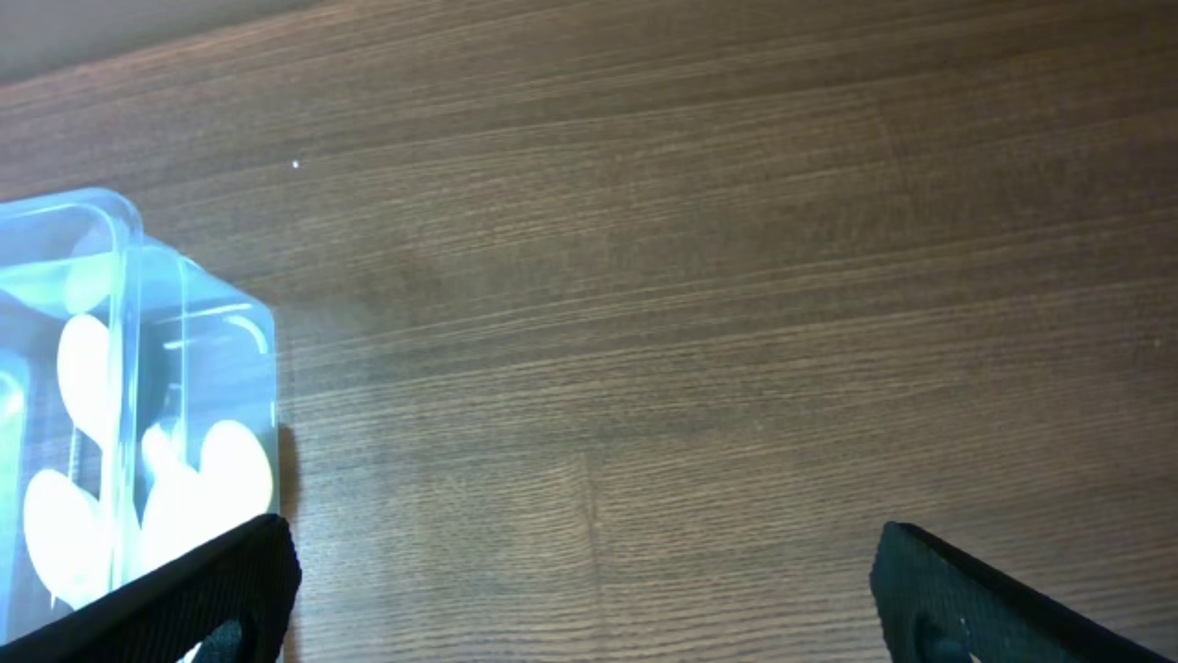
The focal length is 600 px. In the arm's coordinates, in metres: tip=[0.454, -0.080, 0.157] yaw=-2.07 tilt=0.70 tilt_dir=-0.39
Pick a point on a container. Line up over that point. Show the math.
Container: at (137, 341)
Where the gripper would land: (621, 513)
Gap right in the picture ≈ -0.229 m
Gap up in the picture ≈ 0.076 m
Picture right, in the arm's axes = (cos(yaw), sin(yaw)) = (cos(-2.07), sin(-2.07)) = (-0.479, -0.878)
Picture up, in the arm's axes = (-sin(yaw), cos(yaw)) = (0.878, -0.479)
Move = gap right × picture right + gap up × picture up = -0.229 × (-0.479, -0.878) + 0.076 × (0.878, -0.479) = (0.176, 0.165) m
Goal = tip + move = (0.454, -0.080) + (0.176, 0.165) = (0.630, 0.085) m
Length of the move = √(0.176² + 0.165²) = 0.241 m
Lined up before moving (within 0.02 m)? 0.241 ≥ 0.02, so no
